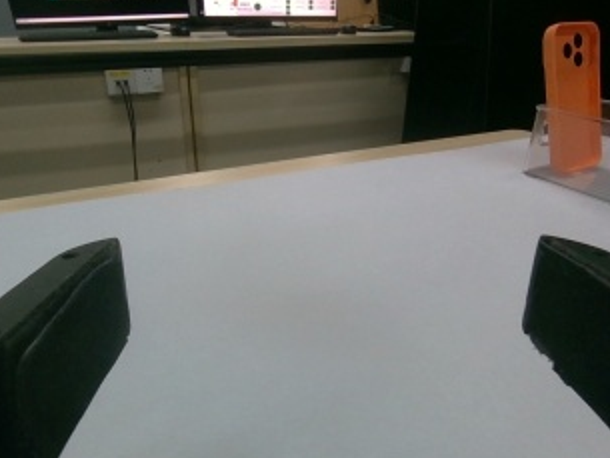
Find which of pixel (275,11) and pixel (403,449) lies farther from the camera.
Pixel (275,11).
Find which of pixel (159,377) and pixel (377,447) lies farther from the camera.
Pixel (159,377).
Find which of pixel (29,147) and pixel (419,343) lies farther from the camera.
Pixel (29,147).
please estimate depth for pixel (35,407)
Approx. 6.0 cm.
